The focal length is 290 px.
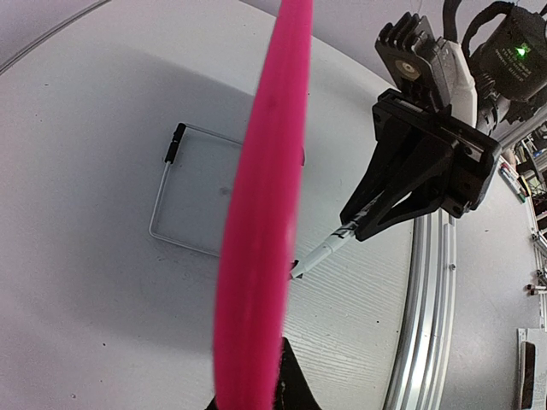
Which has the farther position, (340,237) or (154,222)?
(154,222)

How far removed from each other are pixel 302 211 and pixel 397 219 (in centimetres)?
18.5

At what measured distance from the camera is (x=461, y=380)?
322 mm

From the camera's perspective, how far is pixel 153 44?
415 mm

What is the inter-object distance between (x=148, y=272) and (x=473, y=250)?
54.9cm

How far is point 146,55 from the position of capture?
39.8cm

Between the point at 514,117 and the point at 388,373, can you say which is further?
the point at 388,373

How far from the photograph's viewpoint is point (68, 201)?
269 millimetres

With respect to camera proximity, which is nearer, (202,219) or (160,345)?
(160,345)

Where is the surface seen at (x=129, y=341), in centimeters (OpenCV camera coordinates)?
(-13.0, 13.5, 23.4)

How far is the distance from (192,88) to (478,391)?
26.57 inches

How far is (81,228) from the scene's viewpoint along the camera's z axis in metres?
0.263

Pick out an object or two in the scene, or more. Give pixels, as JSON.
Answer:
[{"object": "wire stand", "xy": [184, 189]}]

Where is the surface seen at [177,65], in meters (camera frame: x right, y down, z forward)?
(-0.139, -0.210, 0.409)

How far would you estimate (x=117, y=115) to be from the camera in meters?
0.335

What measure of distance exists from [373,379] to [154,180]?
0.356 metres

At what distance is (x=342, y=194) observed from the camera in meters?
0.404

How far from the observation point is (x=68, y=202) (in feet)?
0.881
